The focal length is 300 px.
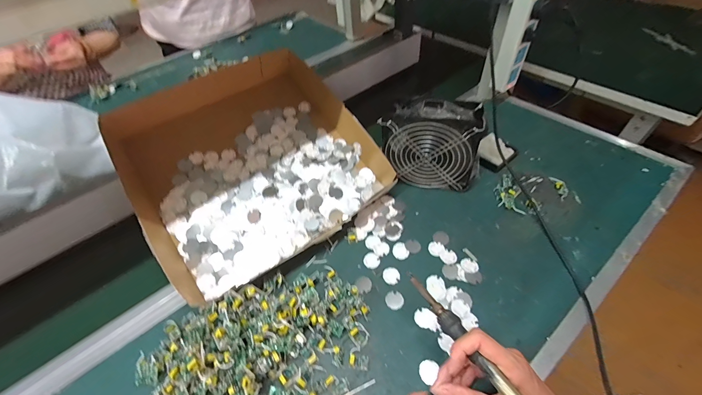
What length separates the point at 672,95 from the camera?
2.687 ft

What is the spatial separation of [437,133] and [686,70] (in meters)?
0.792

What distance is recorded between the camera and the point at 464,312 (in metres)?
0.408

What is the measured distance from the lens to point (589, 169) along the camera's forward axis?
561 mm

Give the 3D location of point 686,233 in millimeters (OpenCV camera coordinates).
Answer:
(1566, 166, 1420)

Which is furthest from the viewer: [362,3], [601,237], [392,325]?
[362,3]

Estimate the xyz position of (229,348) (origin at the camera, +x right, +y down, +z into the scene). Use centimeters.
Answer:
(-14.0, 17.3, 34.9)

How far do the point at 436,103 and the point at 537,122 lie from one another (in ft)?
1.080

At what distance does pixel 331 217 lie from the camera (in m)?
0.513

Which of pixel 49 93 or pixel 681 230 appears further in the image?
pixel 681 230

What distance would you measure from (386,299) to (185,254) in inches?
12.45

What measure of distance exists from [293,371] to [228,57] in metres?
0.944

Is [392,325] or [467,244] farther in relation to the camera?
[467,244]

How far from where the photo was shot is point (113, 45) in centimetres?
100.2

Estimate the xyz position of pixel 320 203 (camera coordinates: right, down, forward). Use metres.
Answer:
(-0.052, 0.010, 0.521)

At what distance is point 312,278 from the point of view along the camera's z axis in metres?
0.450

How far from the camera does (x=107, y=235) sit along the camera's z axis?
83.4 centimetres

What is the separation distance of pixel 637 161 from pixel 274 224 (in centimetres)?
66.6

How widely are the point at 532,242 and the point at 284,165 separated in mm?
427

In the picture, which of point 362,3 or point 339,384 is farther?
point 362,3

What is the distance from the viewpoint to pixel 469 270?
1.467 ft

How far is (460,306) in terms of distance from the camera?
41.3cm

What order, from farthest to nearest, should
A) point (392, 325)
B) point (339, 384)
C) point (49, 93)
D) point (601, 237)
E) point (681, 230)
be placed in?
1. point (681, 230)
2. point (49, 93)
3. point (601, 237)
4. point (392, 325)
5. point (339, 384)
